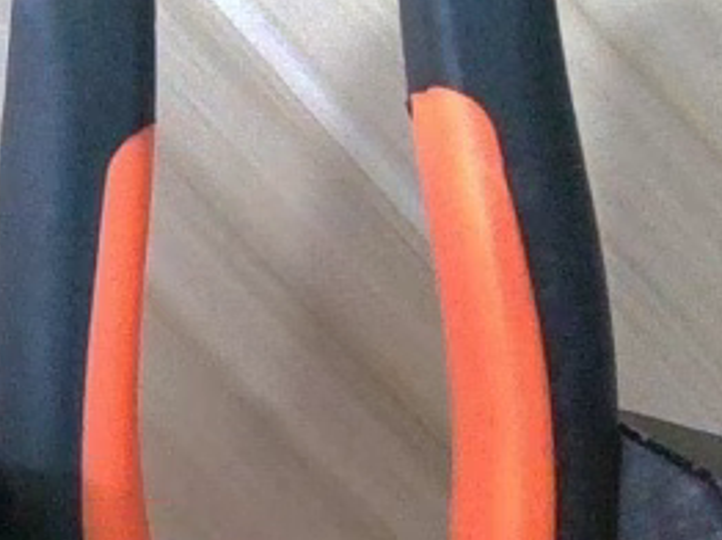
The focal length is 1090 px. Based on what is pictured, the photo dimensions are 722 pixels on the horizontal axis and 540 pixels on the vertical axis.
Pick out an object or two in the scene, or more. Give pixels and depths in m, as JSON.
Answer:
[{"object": "orange-and-black pliers", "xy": [81, 475], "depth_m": 0.083}]

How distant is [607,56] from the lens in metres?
0.15

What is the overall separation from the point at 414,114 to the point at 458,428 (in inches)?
1.06

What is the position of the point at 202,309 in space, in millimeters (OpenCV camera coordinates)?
(-20, 5, 139)

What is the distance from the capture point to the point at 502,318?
8.9 cm

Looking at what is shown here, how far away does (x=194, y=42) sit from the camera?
0.14 metres

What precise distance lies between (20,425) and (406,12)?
0.158 feet

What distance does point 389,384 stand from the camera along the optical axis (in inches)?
5.55

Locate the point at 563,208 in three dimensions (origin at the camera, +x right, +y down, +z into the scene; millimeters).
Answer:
(16, -5, 92)

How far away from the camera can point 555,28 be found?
0.10 meters

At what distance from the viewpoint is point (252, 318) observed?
0.14 metres

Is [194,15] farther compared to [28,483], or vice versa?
[194,15]

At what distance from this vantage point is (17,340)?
0.08 m

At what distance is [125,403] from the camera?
8.6cm

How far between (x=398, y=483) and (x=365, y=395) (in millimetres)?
12

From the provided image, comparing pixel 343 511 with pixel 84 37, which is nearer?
pixel 84 37
